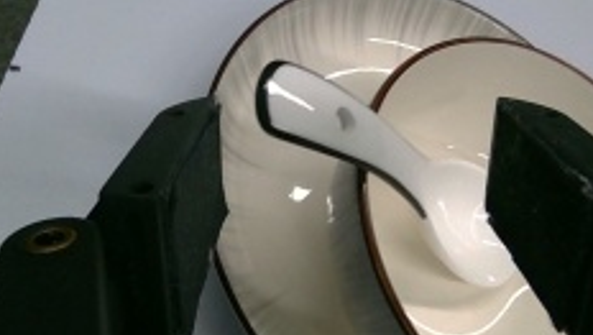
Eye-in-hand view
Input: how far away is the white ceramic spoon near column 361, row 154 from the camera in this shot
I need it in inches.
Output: 5
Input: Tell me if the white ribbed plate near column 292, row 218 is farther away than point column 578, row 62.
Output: nope
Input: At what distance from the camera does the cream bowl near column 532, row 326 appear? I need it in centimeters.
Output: 19
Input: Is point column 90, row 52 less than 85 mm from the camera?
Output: nope
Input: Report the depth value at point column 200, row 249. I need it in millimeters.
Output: 90
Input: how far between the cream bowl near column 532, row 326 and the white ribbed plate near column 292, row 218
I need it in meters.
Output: 0.09
